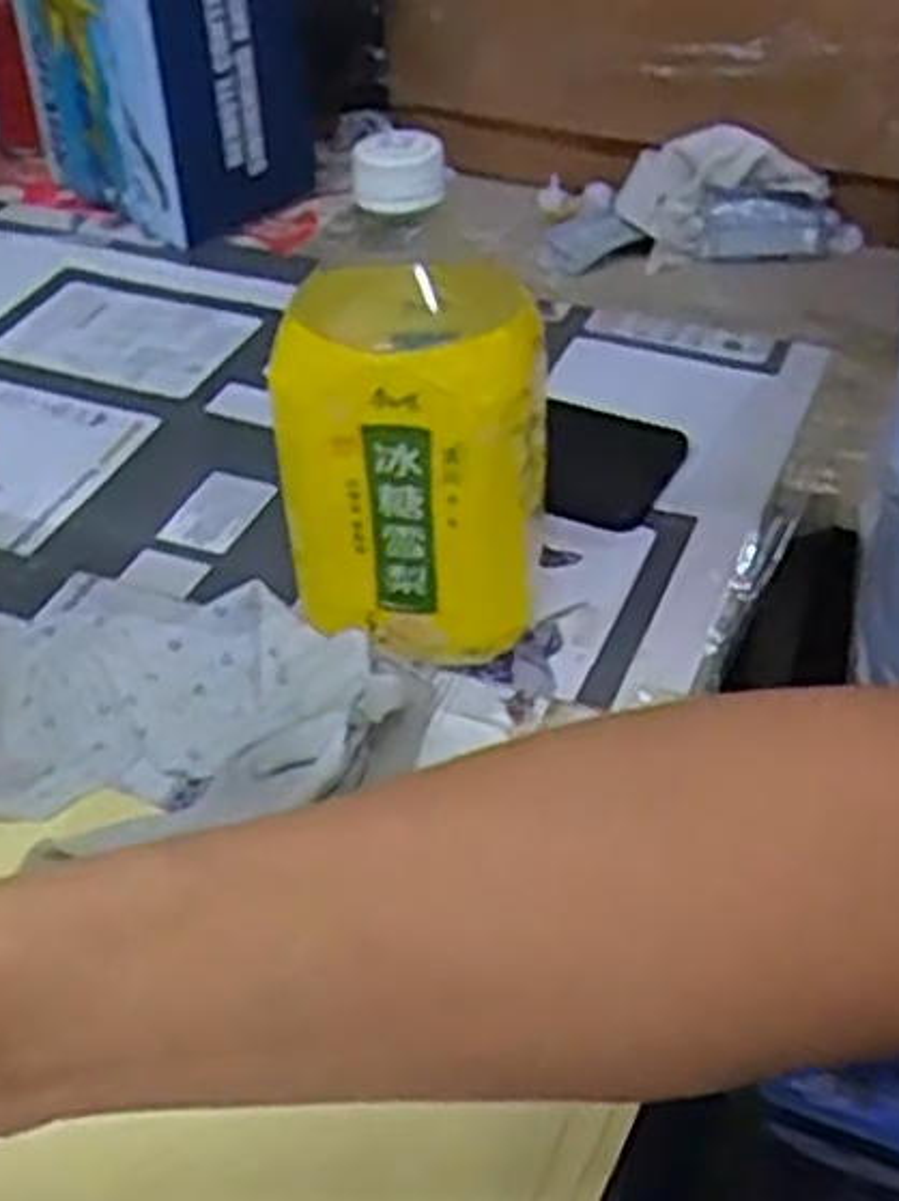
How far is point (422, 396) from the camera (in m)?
0.49
